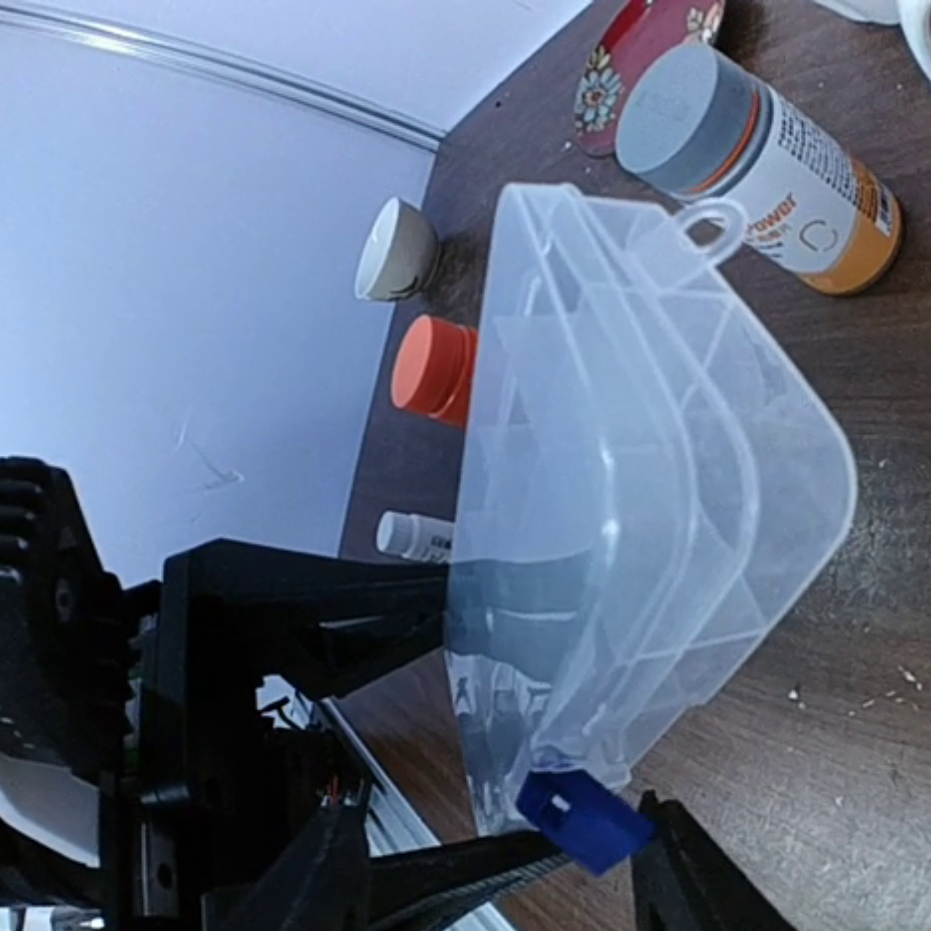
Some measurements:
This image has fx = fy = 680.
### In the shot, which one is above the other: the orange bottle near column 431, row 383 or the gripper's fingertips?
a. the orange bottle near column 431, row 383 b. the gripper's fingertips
a.

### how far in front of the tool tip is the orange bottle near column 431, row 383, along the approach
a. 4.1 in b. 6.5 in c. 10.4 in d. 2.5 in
c.

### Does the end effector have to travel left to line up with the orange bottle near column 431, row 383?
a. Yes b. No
a.

